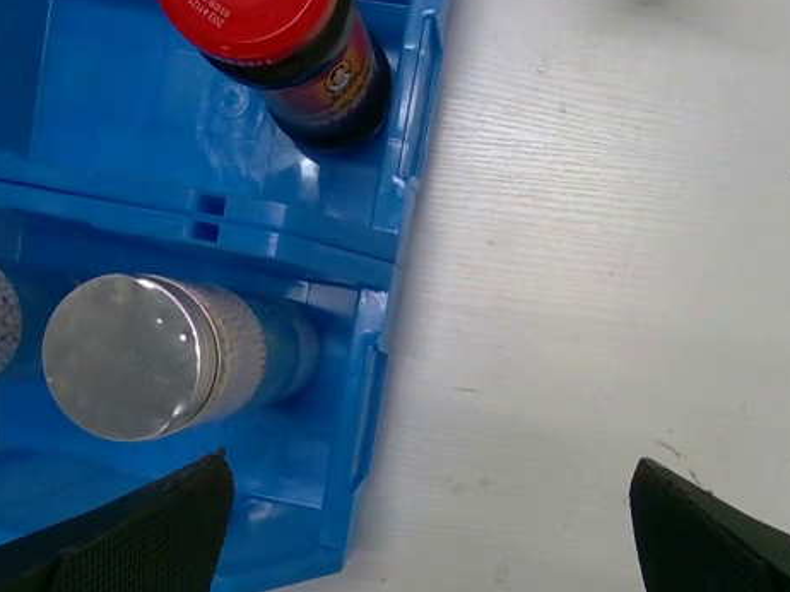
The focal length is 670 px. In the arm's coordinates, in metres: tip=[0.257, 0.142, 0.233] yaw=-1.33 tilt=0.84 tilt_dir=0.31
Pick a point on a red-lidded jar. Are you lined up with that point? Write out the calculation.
Red-lidded jar: pixel (291, 36)
Spot straight below the gripper: (476, 405)
Gap right in the image ≈ -0.059 m
Gap up in the image ≈ 0.137 m
Image right, in the arm's axes = (cos(yaw), sin(yaw)) = (cos(-1.33), sin(-1.33)) = (0.238, -0.971)
Image up, in the arm's axes = (-sin(yaw), cos(yaw)) = (0.971, 0.238)
Move = gap right × image right + gap up × image up = -0.059 × (0.238, -0.971) + 0.137 × (0.971, 0.238) = (0.119, 0.090) m
New position = tip + move = (0.257, 0.142) + (0.119, 0.090) = (0.376, 0.232) m
Length of the move = √(0.119² + 0.090²) = 0.149 m
Lined up (within 0.02 m)? 0.149 ≥ 0.02, so no
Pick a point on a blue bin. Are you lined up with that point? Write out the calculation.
Blue bin: pixel (82, 146)
Spot straight below the gripper: (476, 405)
Gap right in the image ≈ -0.222 m
Gap up in the image ≈ 0.144 m
Image right, in the arm's axes = (cos(yaw), sin(yaw)) = (cos(-1.33), sin(-1.33)) = (0.238, -0.971)
Image up, in the arm's axes = (-sin(yaw), cos(yaw)) = (0.971, 0.238)
Move = gap right × image right + gap up × image up = -0.222 × (0.238, -0.971) + 0.144 × (0.971, 0.238) = (0.087, 0.250) m
New position = tip + move = (0.257, 0.142) + (0.087, 0.250) = (0.344, 0.392) m
Length of the move = √(0.087² + 0.250²) = 0.265 m
Lined up (within 0.02 m)? 0.265 ≥ 0.02, so no
